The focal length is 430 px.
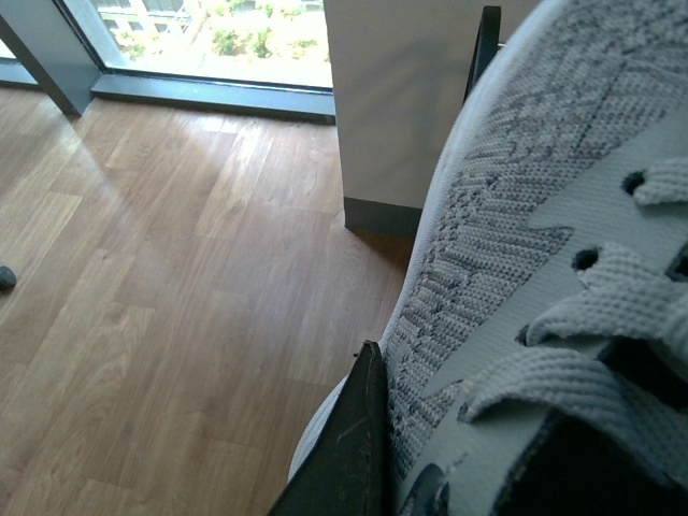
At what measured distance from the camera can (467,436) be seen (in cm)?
6.2

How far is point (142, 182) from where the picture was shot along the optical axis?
3.471 ft

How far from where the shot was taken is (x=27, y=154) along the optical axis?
114.9 cm

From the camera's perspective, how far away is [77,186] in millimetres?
1070

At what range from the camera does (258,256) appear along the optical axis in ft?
2.99

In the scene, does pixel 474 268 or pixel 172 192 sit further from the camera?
pixel 172 192

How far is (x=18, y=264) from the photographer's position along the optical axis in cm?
95.8

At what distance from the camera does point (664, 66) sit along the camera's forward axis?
71 mm

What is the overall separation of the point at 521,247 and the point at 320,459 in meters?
0.05

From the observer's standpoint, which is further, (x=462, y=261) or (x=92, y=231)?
(x=92, y=231)

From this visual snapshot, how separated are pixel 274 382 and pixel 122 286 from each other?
407mm

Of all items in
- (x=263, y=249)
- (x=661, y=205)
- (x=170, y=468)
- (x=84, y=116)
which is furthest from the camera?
(x=84, y=116)

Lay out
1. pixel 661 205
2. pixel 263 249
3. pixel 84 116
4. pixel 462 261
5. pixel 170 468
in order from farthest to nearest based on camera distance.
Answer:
1. pixel 84 116
2. pixel 263 249
3. pixel 170 468
4. pixel 462 261
5. pixel 661 205

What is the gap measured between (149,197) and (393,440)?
3.555ft

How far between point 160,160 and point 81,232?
10.24 inches

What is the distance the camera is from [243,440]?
2.374ft

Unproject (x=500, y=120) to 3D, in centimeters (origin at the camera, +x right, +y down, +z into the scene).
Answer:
(3.4, -3.1, 9.1)

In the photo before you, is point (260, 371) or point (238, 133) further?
point (238, 133)

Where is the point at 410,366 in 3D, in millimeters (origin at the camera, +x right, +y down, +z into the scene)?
(13, 20, 83)

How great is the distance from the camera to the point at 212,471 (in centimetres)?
70.4

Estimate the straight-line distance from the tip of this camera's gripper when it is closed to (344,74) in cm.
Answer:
56.6

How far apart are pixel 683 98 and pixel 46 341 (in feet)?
3.40

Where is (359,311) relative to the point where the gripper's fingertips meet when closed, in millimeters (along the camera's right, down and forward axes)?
(23, 70, 723)

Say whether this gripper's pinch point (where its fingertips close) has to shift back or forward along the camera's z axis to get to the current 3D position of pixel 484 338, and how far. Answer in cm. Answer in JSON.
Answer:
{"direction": "back", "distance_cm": 3.0}

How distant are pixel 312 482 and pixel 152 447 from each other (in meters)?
0.80

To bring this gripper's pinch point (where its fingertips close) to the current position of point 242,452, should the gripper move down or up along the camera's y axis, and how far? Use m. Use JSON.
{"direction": "down", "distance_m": 0.295}

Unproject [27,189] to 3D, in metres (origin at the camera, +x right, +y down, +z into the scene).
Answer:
(-0.802, -0.188, 1.079)
